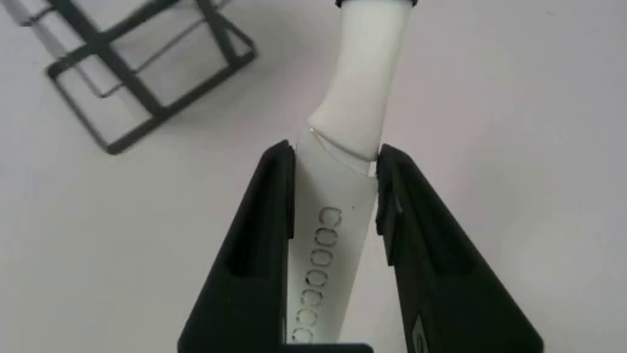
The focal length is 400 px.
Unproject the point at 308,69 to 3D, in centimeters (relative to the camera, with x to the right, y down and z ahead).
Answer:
(-0.4, -8.6, 31.8)

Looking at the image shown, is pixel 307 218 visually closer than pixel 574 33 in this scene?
Yes

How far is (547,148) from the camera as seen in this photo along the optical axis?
27.7cm

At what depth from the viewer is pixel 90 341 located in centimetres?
24.4

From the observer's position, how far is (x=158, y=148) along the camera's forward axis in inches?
11.49

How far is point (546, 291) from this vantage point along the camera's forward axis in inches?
9.43

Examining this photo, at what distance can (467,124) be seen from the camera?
290 mm

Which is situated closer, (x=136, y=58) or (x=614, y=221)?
(x=614, y=221)

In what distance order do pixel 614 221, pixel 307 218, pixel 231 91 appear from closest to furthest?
1. pixel 307 218
2. pixel 614 221
3. pixel 231 91

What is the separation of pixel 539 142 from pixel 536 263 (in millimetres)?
87

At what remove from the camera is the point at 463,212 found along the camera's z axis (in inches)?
10.38

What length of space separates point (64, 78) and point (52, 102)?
0.024 metres

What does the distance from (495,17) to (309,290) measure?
0.995 feet

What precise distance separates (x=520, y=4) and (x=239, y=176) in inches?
10.91

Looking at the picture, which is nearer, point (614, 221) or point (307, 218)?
point (307, 218)

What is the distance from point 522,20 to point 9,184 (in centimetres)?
42.4

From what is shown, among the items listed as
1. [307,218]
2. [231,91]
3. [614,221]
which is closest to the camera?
[307,218]

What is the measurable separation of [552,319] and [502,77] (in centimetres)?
17.6

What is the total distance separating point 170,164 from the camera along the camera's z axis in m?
0.287

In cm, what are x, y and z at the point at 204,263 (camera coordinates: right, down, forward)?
(-7.1, 5.7, 25.8)

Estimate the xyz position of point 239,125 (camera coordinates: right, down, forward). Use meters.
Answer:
(-0.056, -0.039, 0.299)

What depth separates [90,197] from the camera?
0.280 metres

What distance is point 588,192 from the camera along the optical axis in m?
0.262
